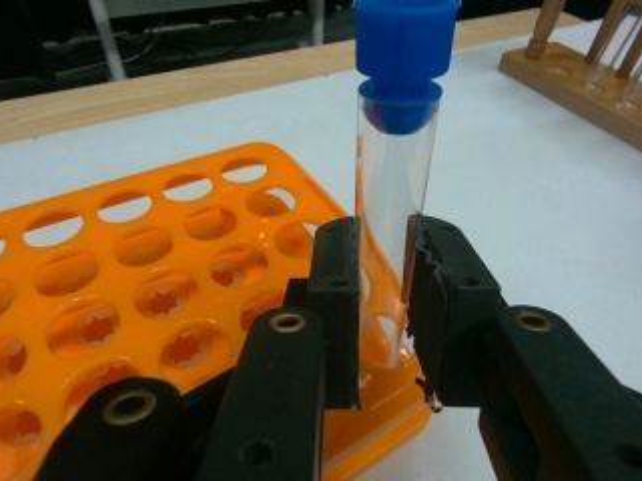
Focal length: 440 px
Can you tell how far the blue-capped test tube located at (396,169) is from the camera? Tell me briefly.
Answer:
Depth: 7 centimeters.
What distance is the orange rack located at (47,301) from the camera at? Tell me briefly.
Answer:
Close to 13 centimeters.
pixel (374,193) further from lens than pixel (1,425)
Write 1 for yes and 0 for no.
Answer:
0
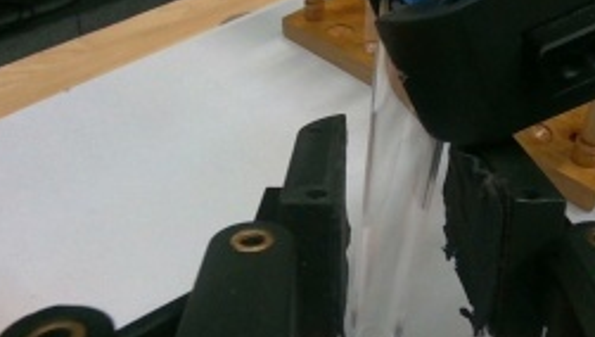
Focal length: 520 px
Can you tell how far pixel (200,131) is from the camera? Tell me briefly.
Answer:
Depth: 31 centimeters.
What distance is pixel (129,252) from the camera at? Tell me briefly.
Answer:
Close to 25 centimeters.
pixel (5,70) further from lens than pixel (81,96)
Write 1 for yes and 0 for no.
Answer:
1
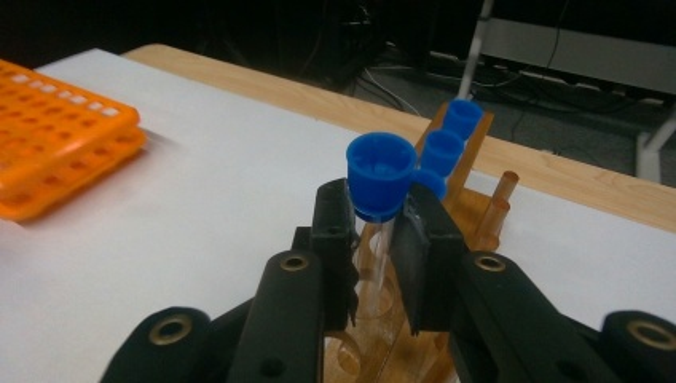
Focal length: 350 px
Can you tell how far the blue-capped test tube located at (381,187) is from the camera? Tell me briefly.
Answer:
Depth: 7 centimeters.
What distance is pixel (388,99) from the camera at? Tell me briefly.
Answer:
Close to 171 centimeters.
pixel (233,337) further from lens than pixel (627,294)
Write 1 for yes and 0 for no.
Answer:
0
